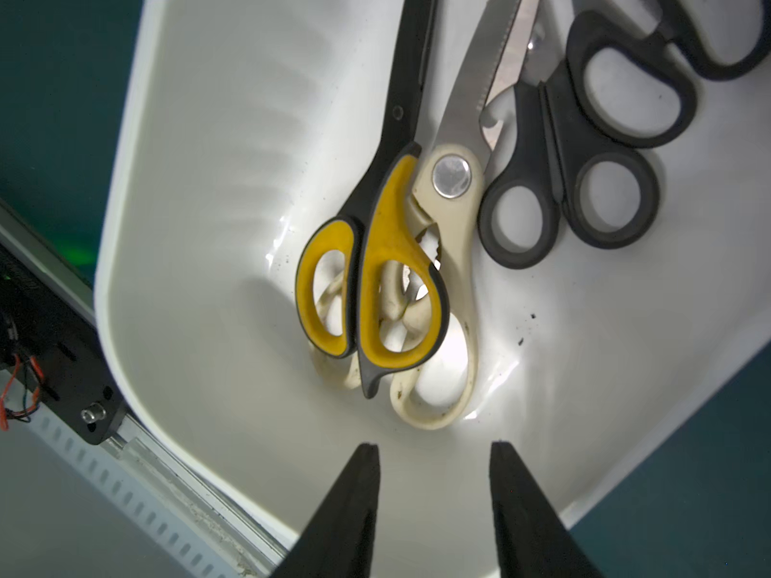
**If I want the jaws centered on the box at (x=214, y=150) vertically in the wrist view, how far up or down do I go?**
Should be 7.7 centimetres up.

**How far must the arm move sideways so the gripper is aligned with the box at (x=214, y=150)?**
Just about 7.7 centimetres left.

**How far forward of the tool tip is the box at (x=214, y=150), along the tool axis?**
I'd say 6.0 centimetres.

